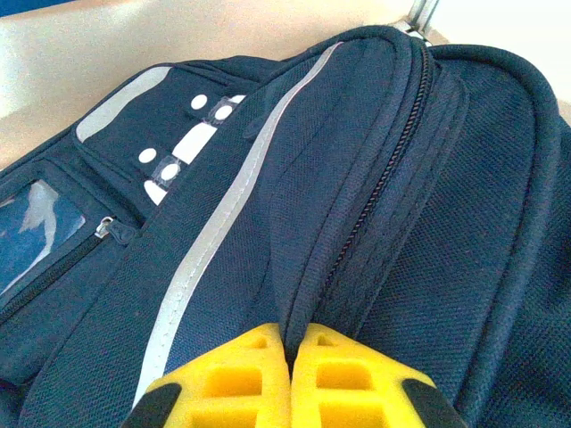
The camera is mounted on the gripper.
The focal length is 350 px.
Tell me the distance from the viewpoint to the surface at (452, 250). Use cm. 10.0cm
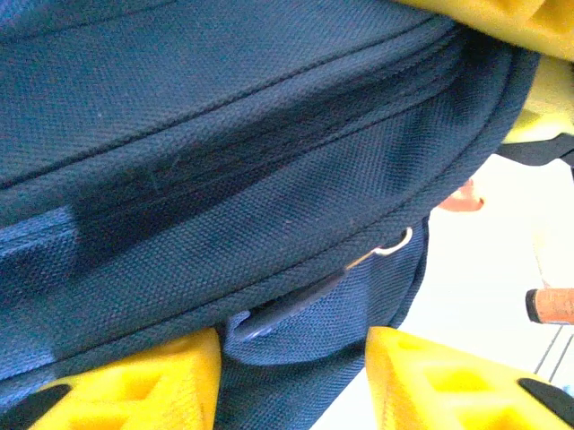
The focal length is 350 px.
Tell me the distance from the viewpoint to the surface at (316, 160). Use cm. 7.4cm
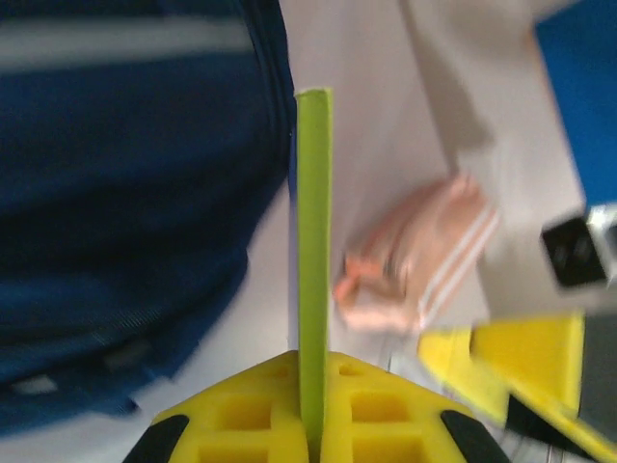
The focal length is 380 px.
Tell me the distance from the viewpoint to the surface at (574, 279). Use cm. 21.4cm
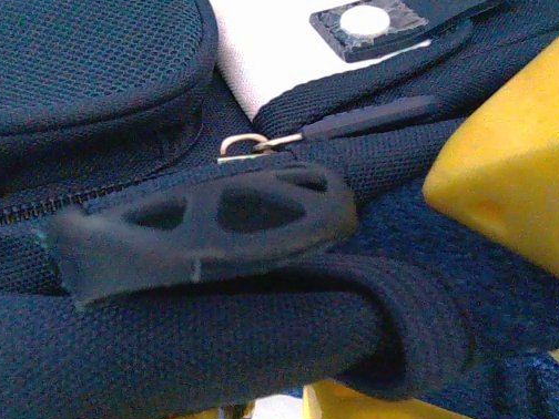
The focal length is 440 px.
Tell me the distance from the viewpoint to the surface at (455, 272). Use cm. 6.7cm
